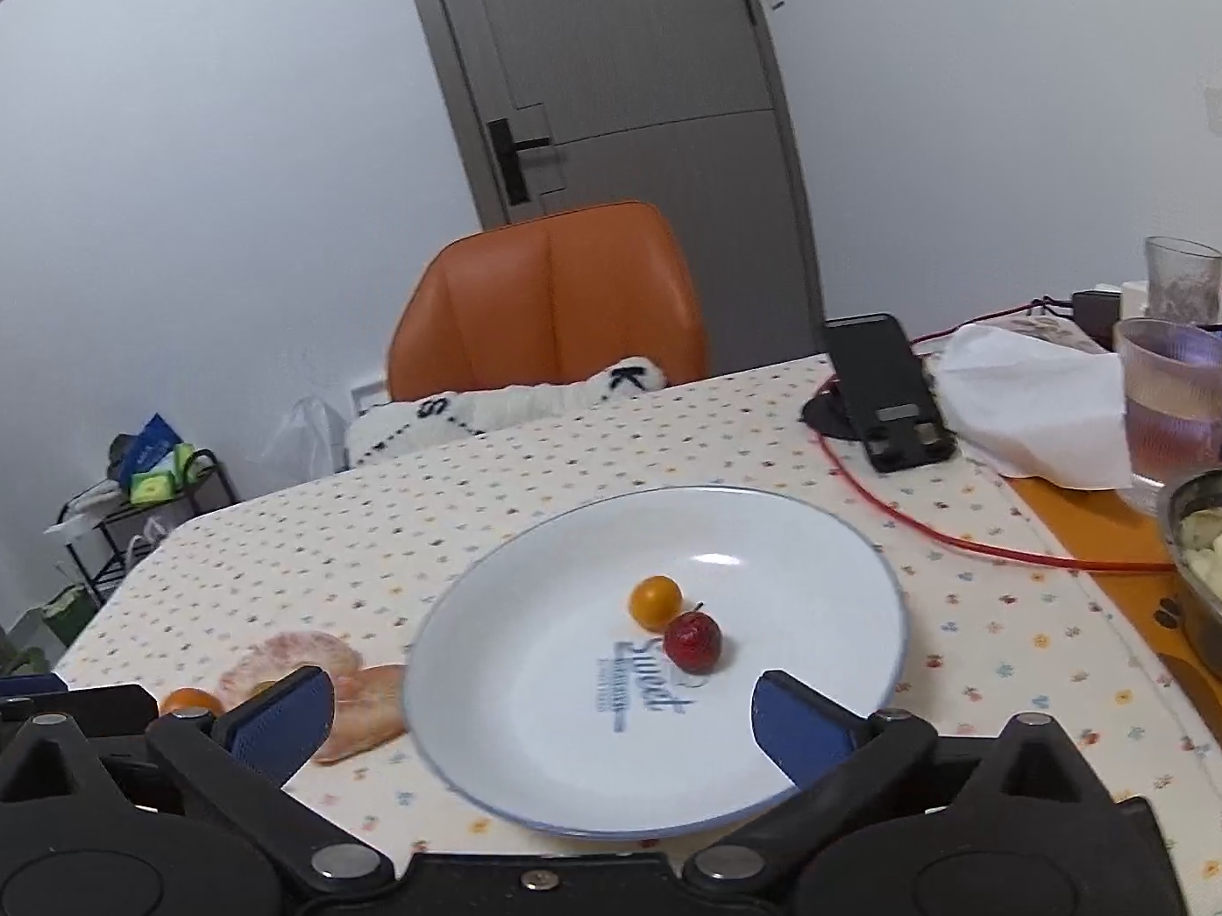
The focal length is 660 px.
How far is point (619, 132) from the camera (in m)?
1.471
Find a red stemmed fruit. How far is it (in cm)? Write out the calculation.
Position in the image: (693, 641)
Edges: (674, 664), (716, 622)
Size in pixels = √((716 - 674)² + (664 - 622)²) = 59 px
Actual size ≈ 2.5 cm
Distance = focal length × actual size / size in pixels = 660 × 2.5 / 59 = 28.0 cm
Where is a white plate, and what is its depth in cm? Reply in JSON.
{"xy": [855, 552], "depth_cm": 25.8}
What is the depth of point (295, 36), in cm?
131.0
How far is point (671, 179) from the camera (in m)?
1.531
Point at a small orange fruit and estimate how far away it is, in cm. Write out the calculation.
Position in the image: (653, 600)
Edges: (636, 622), (674, 581)
Size in pixels = √((674 - 636)² + (622 - 581)²) = 56 px
Actual size ≈ 2.5 cm
Distance = focal length × actual size / size in pixels = 660 × 2.5 / 56 = 29.5 cm
